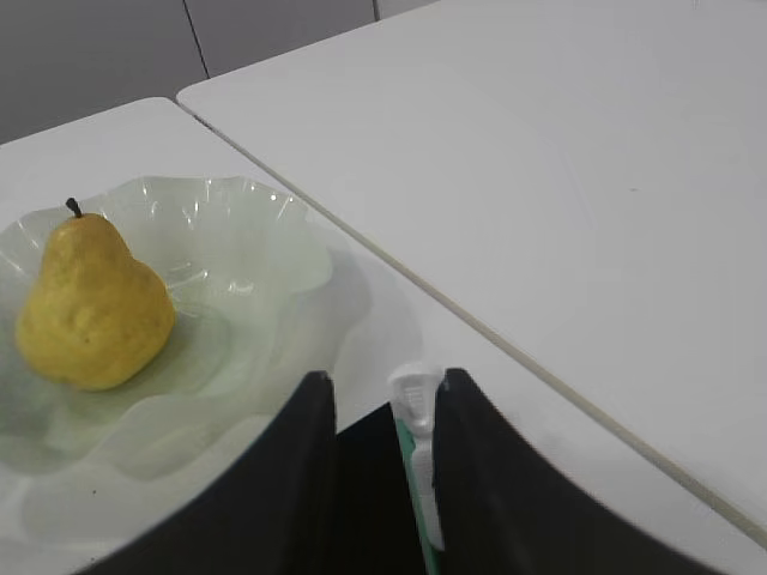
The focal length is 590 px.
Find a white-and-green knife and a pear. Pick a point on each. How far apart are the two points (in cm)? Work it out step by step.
White-and-green knife: at (416, 433), depth ≈ 15.4 cm
Pear: at (95, 314), depth ≈ 28.8 cm
Difference across the image ≈ 15.0 cm
Depth difference = 28.8 - 15.4 = 13.4 cm
Distance = sqrt(difference across the image^2 + depth difference^2) = sqrt(15.0^2 + 13.4^2) = 20.1 cm
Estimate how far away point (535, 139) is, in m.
0.50
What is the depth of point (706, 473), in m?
0.24
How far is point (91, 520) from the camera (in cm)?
26.1
